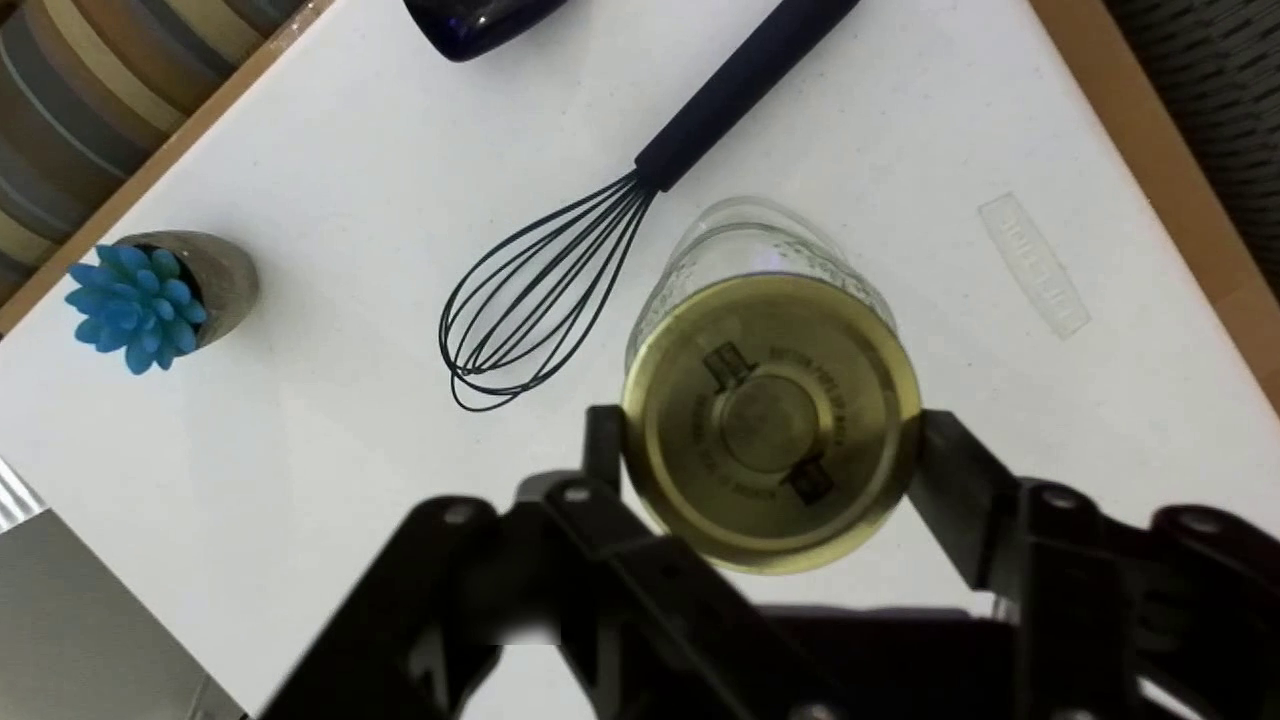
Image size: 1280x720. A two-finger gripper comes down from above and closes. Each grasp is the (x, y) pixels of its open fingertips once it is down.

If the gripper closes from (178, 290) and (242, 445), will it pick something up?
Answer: No

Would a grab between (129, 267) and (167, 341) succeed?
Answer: No

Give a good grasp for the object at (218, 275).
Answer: [[129, 212], [202, 377]]

